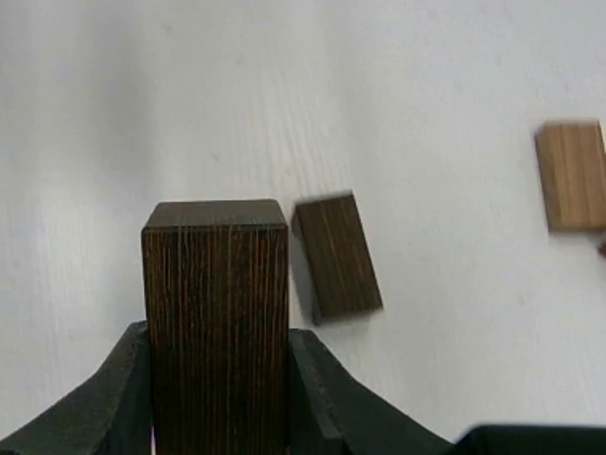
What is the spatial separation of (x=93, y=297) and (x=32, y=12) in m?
0.178

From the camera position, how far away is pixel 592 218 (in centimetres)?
33.9

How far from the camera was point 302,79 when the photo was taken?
355mm

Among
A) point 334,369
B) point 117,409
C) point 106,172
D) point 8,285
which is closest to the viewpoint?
point 117,409

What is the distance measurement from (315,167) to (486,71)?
11.5 centimetres

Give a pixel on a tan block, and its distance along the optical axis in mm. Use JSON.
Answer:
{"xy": [574, 175], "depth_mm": 344}

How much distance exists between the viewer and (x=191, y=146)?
0.338m

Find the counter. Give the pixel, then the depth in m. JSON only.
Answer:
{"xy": [63, 95], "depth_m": 0.342}

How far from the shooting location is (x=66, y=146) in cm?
33.2

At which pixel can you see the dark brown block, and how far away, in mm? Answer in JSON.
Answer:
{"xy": [217, 277], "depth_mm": 127}

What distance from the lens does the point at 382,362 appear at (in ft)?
1.040

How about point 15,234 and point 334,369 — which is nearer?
point 334,369

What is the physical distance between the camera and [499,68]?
37.1 centimetres

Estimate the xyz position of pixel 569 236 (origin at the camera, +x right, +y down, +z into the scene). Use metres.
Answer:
(0.139, 0.005, 0.347)

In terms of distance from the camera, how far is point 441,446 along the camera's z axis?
0.260 ft

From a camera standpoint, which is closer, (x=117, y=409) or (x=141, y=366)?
(x=117, y=409)

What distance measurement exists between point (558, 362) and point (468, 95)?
0.150 meters

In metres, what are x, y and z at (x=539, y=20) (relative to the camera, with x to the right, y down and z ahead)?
(0.136, -0.120, 0.383)

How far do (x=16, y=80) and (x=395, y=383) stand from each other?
26.3 centimetres

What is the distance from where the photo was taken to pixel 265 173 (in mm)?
337
